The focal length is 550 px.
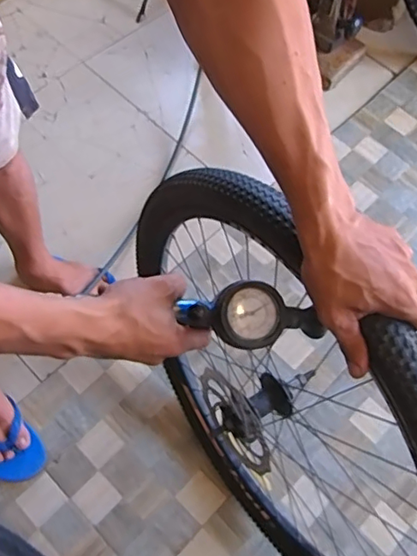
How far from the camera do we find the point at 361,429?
106.2 centimetres

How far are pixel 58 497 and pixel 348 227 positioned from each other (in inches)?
31.25

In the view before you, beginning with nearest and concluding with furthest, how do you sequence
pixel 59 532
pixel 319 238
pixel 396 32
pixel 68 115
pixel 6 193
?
pixel 319 238
pixel 6 193
pixel 59 532
pixel 68 115
pixel 396 32

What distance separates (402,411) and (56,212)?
931mm

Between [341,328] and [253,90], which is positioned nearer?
[253,90]

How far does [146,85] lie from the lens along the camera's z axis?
4.643 feet

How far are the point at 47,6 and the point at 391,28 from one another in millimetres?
956

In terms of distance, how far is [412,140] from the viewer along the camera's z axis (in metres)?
1.385

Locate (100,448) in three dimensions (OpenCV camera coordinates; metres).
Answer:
(-0.200, 0.316, 1.015)

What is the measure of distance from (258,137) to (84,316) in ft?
0.640

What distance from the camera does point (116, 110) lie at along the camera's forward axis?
137.6cm

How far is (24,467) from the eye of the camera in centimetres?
97.8

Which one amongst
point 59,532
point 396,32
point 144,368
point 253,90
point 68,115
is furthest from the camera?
point 396,32

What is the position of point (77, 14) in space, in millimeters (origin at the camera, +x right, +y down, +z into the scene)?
(-363, -732, 1508)

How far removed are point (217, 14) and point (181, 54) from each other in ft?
3.843

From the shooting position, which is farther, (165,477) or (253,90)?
(165,477)

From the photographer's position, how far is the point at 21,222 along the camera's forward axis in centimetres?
92.1

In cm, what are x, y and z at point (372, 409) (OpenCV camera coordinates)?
(32.7, 26.3, 110.3)

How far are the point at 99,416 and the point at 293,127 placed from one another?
0.795 meters

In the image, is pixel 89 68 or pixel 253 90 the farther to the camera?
pixel 89 68

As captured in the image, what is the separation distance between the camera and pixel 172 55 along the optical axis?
1.440 meters

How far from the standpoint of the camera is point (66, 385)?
1.059 metres

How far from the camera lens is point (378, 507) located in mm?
1011
